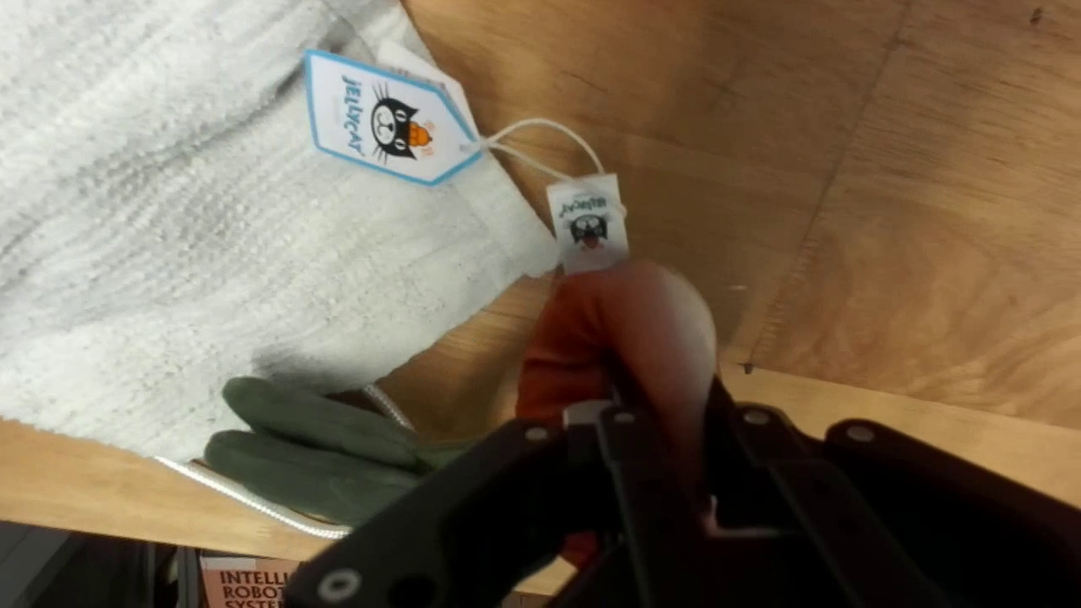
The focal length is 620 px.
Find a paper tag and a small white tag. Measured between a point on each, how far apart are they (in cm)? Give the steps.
Paper tag: at (388, 123), depth ≈ 19.0 cm
Small white tag: at (583, 203), depth ≈ 17.3 cm
Difference across the image ≈ 6.5 cm
Depth difference = 19.0 - 17.3 = 1.7 cm
Distance = √(difference across the image² + depth difference²) = √(6.5² + 1.7²) = 6.7 cm
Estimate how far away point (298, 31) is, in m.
0.172
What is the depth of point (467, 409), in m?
0.256
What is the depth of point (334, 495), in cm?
19.5
